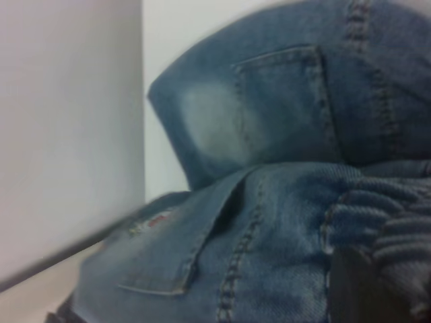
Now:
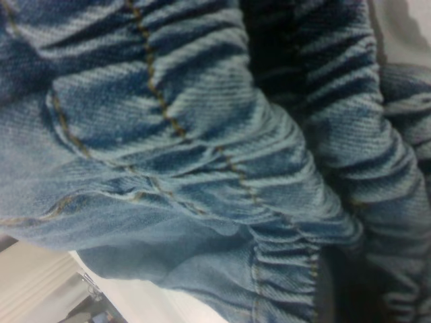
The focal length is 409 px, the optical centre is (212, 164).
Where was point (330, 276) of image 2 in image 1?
on the gripper
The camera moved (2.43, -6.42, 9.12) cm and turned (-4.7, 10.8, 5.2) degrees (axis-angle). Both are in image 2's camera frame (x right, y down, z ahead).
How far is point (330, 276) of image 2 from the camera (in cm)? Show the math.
Same point in image 1: it moves with the camera, so can't triangulate
Depth ≈ 10.6 cm
